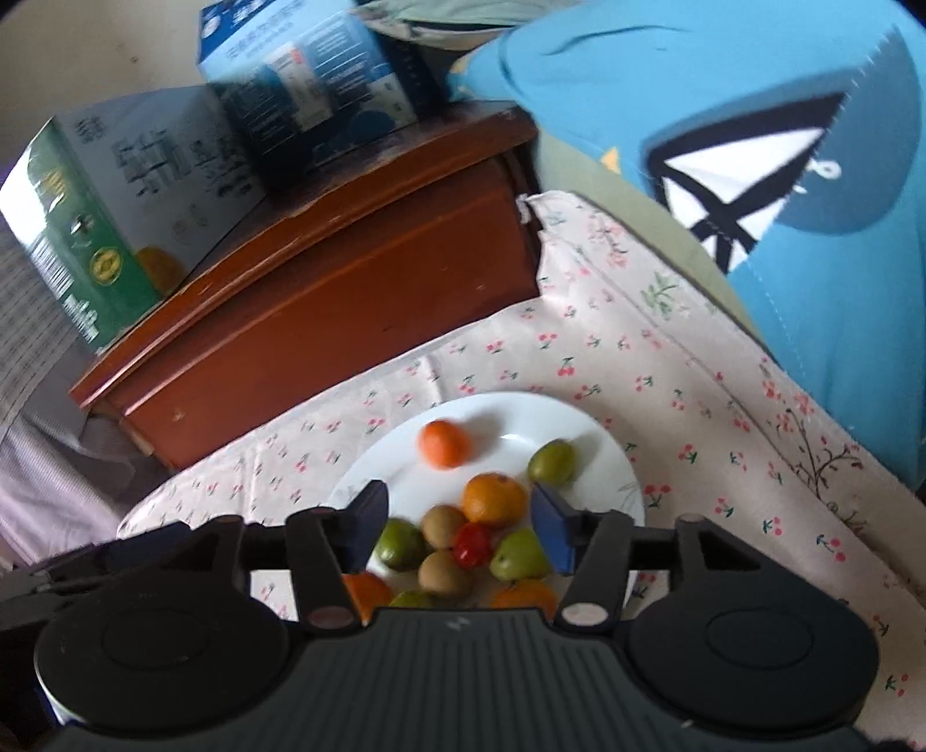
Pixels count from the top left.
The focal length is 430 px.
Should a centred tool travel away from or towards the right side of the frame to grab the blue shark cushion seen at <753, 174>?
Towards
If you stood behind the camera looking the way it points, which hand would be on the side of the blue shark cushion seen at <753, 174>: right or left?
Right
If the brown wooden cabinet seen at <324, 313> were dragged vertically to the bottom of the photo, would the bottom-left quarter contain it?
Yes
